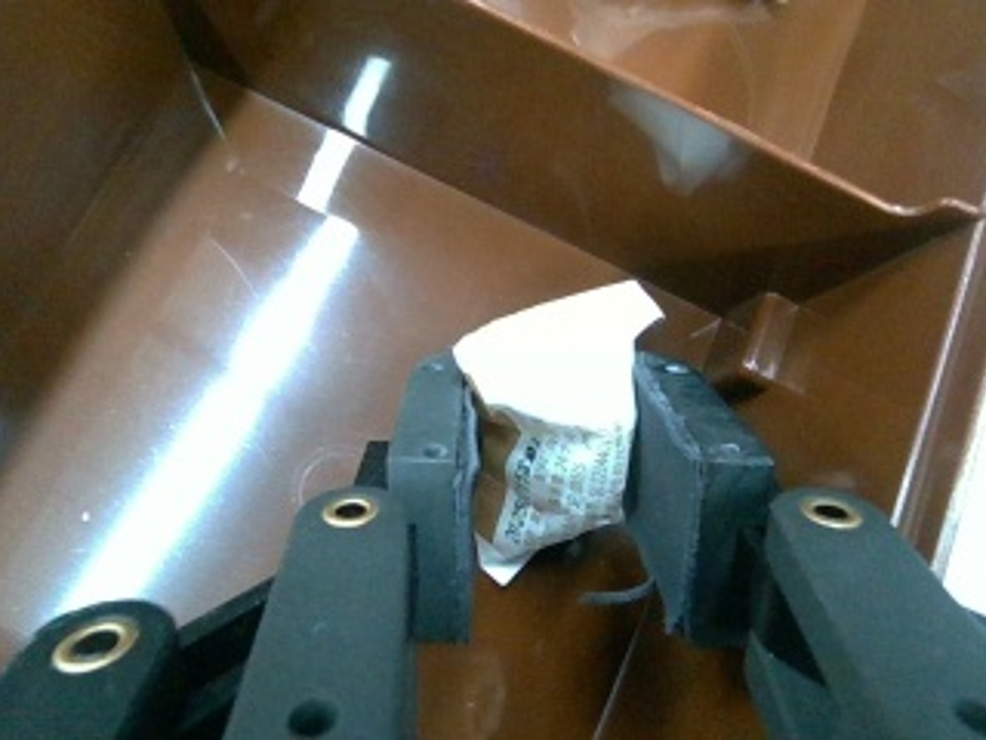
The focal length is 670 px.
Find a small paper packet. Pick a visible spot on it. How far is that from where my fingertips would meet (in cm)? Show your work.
Where the fingertips would meet: pixel (547, 414), depth ≈ 11.4 cm
Small paper packet: pixel (546, 362), depth ≈ 8.9 cm
Forward = object depth − fingertip depth = 8.9 − 11.4 = -2.5 cm
Right of the fingertips ≈ -0.2 cm
Down from the fingertips ≈ -0.9 cm
Distance = √(forward² + right² + down²) = √((-2.5)² + (-0.2)² + (-0.9)²) = 2.7 cm
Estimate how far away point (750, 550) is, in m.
0.07
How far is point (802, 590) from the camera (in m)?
0.06
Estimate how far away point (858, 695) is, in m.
0.05
